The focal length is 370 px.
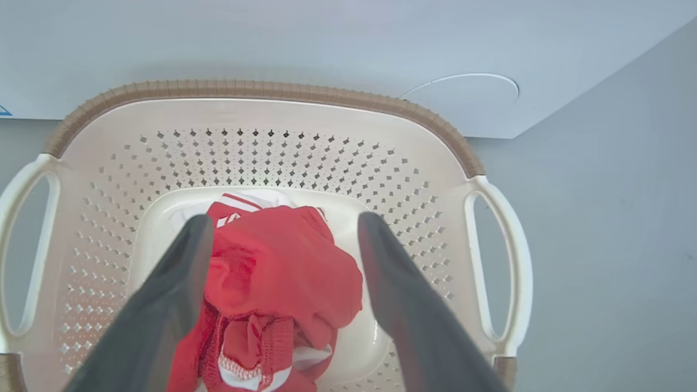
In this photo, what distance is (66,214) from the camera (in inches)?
8.81

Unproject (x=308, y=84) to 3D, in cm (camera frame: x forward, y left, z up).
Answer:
(30.6, 3.4, 9.2)

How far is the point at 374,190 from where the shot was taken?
36.7cm

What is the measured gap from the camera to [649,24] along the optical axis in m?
0.27

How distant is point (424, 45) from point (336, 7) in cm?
7.5

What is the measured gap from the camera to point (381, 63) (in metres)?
0.29

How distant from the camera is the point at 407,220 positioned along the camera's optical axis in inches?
14.26

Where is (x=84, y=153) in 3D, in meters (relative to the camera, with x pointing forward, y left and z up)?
(0.234, 0.184, 0.030)

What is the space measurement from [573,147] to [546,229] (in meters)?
0.13

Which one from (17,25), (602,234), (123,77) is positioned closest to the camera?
(17,25)

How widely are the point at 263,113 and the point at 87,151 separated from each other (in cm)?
12.9

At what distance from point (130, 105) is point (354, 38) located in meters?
0.16

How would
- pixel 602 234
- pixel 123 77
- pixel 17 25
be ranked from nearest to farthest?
pixel 17 25
pixel 123 77
pixel 602 234

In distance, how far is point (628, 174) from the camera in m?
0.52

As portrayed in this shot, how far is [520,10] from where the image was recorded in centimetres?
24.9

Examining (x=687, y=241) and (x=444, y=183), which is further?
(x=687, y=241)

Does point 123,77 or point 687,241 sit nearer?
point 123,77

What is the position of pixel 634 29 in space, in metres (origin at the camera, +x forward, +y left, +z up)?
(0.273, -0.194, 0.113)

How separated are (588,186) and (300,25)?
1.395 ft

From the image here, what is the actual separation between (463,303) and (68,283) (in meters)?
0.28

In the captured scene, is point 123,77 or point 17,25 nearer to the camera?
point 17,25

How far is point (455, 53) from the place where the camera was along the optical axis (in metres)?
0.28

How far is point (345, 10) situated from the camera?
0.24 meters
